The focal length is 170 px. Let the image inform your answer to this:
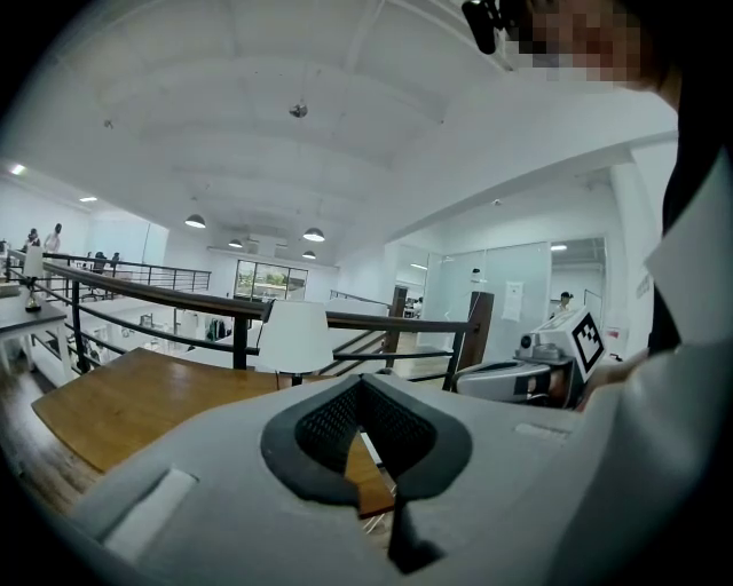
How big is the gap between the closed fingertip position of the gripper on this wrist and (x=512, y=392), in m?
0.147

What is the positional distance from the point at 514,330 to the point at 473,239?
2026 mm

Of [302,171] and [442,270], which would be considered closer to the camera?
[302,171]

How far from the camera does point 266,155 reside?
2.699 metres

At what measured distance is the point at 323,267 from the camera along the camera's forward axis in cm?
587.7

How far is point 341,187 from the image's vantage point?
3.793 m

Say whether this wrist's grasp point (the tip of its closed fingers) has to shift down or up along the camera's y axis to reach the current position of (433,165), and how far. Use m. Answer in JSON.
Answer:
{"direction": "up", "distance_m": 1.732}

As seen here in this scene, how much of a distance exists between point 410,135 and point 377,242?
2.075 m

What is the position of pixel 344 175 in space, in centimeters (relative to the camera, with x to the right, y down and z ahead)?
(-43.7, -256.9, 340.6)

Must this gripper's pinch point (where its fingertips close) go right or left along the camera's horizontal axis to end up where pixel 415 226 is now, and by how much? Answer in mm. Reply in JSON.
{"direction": "right", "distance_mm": 741}

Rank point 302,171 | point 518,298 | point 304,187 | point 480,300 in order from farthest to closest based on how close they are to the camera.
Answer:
point 304,187
point 302,171
point 518,298
point 480,300

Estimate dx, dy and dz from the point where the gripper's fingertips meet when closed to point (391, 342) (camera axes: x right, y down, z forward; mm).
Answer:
(411, 744, 2469)

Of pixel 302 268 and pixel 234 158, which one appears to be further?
pixel 302 268

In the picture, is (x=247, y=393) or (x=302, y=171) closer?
(x=247, y=393)

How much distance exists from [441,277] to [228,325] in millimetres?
7906

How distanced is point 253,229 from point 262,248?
82.0 centimetres

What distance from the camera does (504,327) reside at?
8.405 feet

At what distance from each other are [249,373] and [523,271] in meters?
3.742

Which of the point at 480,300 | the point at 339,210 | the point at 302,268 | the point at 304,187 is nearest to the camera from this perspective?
the point at 480,300

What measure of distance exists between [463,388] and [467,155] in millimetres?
2223

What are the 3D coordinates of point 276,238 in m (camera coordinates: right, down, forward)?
(-3.097, -1.872, 5.626)

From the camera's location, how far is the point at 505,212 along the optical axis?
236.3 centimetres

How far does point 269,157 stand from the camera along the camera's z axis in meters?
2.770

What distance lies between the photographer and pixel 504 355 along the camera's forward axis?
2.458 meters

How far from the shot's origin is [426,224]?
7.410 ft

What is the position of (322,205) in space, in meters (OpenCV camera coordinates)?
(-1.159, -2.405, 4.477)

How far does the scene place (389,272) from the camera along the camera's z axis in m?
3.591
